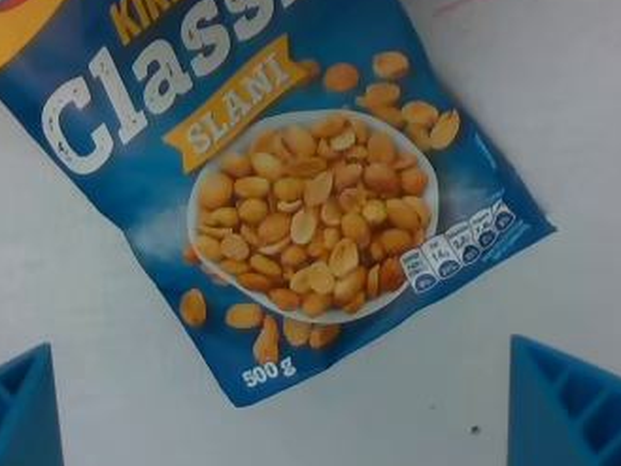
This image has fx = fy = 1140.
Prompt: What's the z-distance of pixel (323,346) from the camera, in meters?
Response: About 0.366 m

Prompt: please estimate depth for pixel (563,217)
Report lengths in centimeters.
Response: About 36.6 cm

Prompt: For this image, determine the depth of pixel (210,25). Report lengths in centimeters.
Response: About 32.0 cm

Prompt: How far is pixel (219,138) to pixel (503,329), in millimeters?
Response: About 117 mm

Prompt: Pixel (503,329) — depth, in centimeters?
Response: About 37.8 cm

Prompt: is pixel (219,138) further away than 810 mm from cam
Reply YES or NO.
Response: NO

